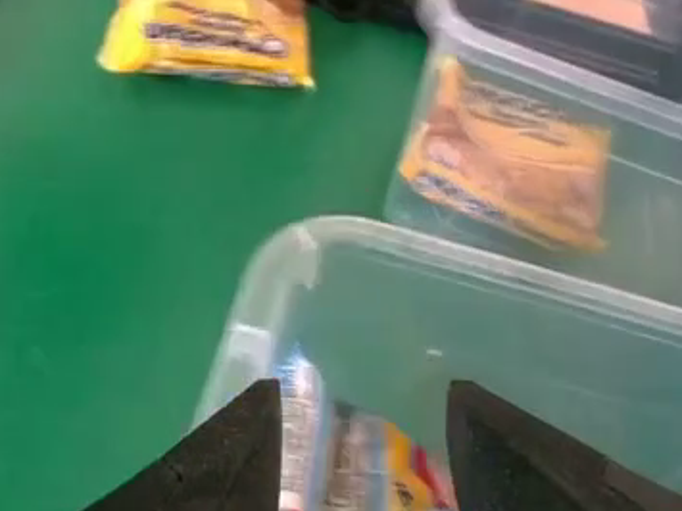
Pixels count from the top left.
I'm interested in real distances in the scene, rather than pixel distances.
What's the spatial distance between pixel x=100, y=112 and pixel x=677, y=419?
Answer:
Approx. 14.4 inches.
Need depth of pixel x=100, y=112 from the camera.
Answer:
Approx. 15.9 inches.
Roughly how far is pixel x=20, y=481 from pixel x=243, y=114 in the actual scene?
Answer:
Approx. 10.6 inches.
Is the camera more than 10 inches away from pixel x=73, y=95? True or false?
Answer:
True.
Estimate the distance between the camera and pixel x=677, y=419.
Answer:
Approx. 9.6 inches.
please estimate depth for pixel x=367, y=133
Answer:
Approx. 17.7 inches.
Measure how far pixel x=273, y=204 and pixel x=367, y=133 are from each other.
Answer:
Approx. 3.9 inches.
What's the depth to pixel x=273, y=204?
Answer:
Approx. 15.4 inches.
